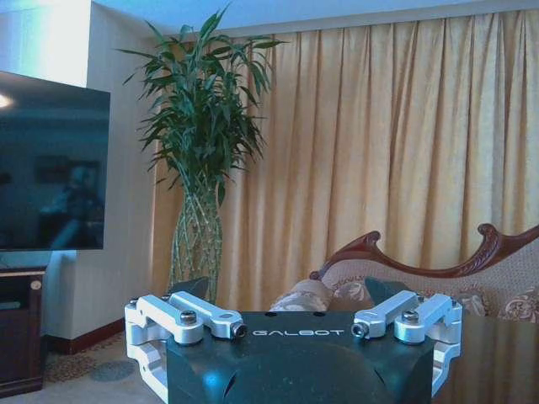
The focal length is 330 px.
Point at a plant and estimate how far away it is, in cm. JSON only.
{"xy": [202, 169], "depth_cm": 195.8}
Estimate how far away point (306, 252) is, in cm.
252.3
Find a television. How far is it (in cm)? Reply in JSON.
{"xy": [51, 160], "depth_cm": 183.2}
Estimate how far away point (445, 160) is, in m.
2.241
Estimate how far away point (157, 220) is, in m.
2.832
